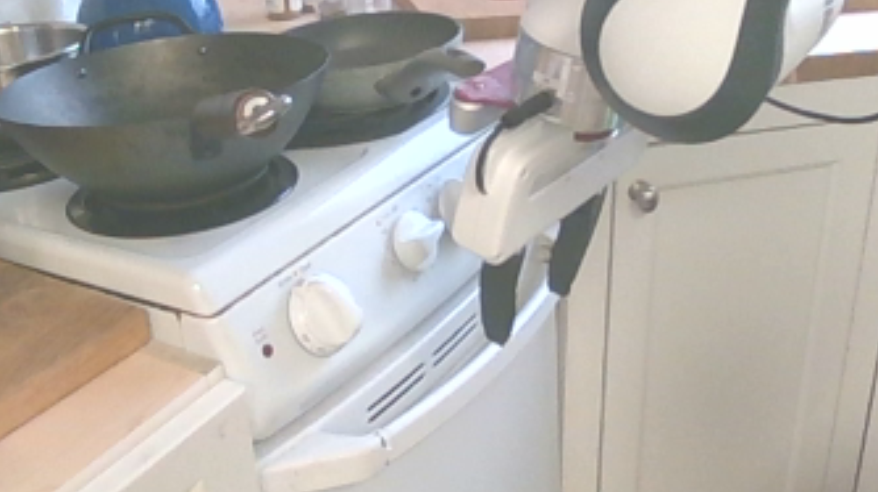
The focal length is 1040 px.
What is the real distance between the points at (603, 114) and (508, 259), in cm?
11.5
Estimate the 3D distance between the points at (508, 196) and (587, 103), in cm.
7.6
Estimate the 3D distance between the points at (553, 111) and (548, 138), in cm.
1.8
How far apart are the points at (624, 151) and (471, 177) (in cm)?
16.1
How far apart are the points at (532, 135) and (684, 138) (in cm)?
12.6
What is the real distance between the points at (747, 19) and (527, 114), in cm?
17.5
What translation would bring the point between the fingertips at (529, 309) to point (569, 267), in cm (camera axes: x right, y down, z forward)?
3.1, -3.0, 1.4
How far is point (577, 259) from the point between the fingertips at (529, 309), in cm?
5.2
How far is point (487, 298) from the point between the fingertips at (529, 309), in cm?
6.4
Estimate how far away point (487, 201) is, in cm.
62.4
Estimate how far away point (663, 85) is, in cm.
49.5
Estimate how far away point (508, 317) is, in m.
0.71
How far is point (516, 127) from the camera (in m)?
0.62
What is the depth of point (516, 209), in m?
0.63
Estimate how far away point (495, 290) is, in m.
0.70
